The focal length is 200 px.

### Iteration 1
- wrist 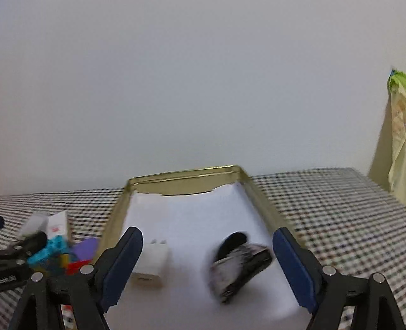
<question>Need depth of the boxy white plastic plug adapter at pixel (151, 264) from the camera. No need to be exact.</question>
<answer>About 0.16 metres</answer>
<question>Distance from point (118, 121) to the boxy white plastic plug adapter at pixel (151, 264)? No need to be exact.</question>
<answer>About 0.29 metres</answer>
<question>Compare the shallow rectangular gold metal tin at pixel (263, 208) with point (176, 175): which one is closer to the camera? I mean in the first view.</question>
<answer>The shallow rectangular gold metal tin at pixel (263, 208)</answer>

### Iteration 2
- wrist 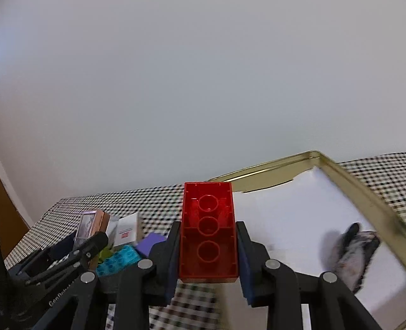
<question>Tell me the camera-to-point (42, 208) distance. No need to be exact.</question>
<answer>About 0.71 metres</answer>

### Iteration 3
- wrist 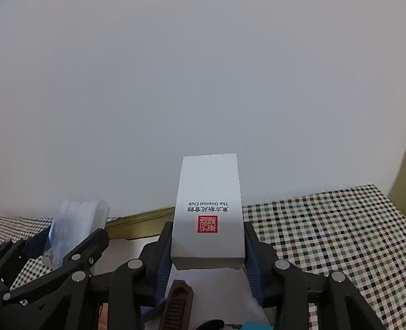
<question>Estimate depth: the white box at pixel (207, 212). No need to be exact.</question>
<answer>About 0.11 metres</answer>
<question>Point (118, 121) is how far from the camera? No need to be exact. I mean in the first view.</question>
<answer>About 0.36 metres</answer>
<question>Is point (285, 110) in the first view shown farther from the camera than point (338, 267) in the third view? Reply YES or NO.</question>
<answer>YES</answer>
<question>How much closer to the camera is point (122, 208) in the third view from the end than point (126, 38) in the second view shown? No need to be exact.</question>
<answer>0.04 metres</answer>
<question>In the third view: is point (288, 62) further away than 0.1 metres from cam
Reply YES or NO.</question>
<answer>YES</answer>
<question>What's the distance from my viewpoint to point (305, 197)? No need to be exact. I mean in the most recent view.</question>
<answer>About 0.30 metres</answer>
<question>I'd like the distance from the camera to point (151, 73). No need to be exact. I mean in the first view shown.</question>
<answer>About 0.33 metres</answer>
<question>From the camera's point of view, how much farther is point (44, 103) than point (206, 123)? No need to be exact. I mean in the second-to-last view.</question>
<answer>About 0.06 metres</answer>
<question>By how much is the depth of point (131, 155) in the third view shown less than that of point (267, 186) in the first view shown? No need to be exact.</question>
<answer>0.07 metres</answer>
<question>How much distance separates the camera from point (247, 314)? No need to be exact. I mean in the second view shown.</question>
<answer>About 0.14 metres</answer>
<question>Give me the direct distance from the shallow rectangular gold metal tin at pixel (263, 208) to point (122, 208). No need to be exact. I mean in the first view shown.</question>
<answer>About 0.20 metres</answer>
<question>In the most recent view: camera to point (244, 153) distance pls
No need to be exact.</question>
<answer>About 0.29 metres</answer>
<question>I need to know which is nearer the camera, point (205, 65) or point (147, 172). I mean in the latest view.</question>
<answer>Point (205, 65)</answer>
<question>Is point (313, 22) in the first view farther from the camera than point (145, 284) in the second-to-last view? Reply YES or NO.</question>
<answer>YES</answer>
